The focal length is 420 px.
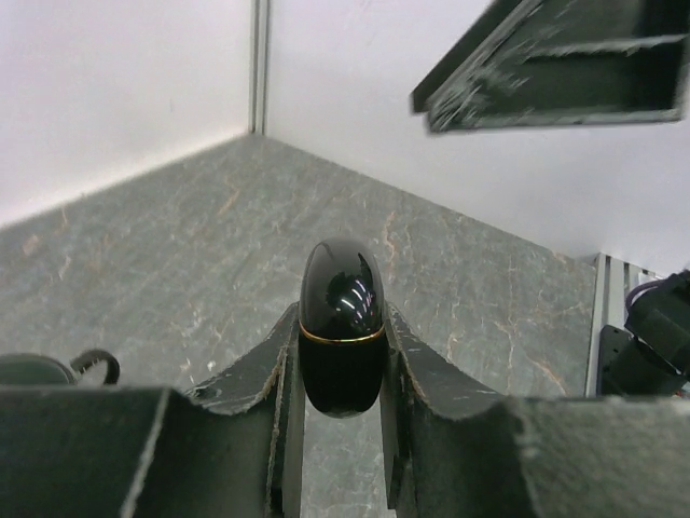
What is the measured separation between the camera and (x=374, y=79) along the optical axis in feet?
2.48

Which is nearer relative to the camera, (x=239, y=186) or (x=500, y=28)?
(x=500, y=28)

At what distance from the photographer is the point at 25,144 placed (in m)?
0.54

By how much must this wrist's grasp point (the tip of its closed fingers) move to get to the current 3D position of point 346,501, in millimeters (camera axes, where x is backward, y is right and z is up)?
(-192, -2, -177)

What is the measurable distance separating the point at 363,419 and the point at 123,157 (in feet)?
1.87

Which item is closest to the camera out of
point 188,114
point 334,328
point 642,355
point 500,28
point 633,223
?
point 334,328

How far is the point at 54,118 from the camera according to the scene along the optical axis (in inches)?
22.13

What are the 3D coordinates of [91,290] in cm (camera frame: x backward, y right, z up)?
(-47.2, -29.3, -3.4)

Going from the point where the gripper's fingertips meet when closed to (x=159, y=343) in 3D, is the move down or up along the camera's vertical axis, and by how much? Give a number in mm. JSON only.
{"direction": "down", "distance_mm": 66}

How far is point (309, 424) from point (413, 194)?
0.52 m

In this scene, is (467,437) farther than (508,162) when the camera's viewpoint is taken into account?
No

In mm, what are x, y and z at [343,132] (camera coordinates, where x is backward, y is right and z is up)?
(-836, -16, 254)

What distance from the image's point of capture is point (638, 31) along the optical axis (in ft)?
0.44

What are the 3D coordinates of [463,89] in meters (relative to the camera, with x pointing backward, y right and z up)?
(-0.150, 0.040, 0.061)

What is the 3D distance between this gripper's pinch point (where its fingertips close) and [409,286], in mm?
428

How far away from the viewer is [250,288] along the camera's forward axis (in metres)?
0.52

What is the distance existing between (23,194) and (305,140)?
503 millimetres

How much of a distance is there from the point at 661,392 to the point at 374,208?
45.9cm

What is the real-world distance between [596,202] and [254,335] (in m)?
0.57

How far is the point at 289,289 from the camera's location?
52.7 cm

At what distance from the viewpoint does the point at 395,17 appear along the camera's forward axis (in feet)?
2.27

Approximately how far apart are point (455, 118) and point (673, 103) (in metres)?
0.07

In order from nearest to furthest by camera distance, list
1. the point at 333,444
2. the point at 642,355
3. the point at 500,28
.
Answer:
the point at 500,28, the point at 333,444, the point at 642,355

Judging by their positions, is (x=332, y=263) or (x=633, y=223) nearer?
(x=332, y=263)

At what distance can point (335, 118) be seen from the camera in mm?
830

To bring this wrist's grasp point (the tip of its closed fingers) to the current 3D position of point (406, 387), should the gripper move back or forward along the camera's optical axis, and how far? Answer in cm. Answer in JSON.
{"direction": "back", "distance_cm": 6.7}

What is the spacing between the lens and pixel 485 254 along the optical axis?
26.17 inches
